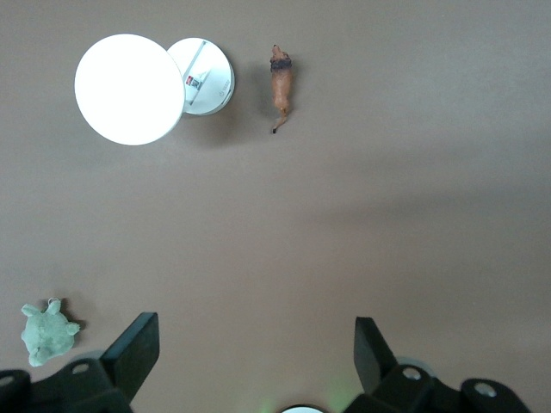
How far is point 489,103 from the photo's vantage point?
0.572 m

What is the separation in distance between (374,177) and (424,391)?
20.98 inches

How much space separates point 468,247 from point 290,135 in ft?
1.301

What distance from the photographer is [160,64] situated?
366 mm

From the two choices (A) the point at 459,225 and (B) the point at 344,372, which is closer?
(A) the point at 459,225

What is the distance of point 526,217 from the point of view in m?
0.614

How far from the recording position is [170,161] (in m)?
0.602

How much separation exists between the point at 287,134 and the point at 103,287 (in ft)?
1.534

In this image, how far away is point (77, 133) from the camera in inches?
23.34

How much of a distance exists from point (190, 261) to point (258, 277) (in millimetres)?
134

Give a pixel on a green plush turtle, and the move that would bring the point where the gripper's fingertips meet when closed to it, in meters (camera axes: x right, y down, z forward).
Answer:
[48, 336], offset (-0.430, 0.181, 0.469)

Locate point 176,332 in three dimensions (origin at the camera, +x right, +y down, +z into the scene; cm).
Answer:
(-20.6, 24.9, 67.4)

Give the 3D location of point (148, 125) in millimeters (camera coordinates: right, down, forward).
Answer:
(-145, -95, 371)

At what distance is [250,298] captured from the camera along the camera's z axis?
65.5 centimetres

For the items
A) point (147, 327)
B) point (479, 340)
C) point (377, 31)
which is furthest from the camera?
point (479, 340)

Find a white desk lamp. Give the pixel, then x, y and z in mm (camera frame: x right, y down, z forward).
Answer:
(130, 90), at (-163, -132, 366)

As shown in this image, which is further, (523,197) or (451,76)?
(523,197)

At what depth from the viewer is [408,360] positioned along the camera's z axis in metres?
0.678

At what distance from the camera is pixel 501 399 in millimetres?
92
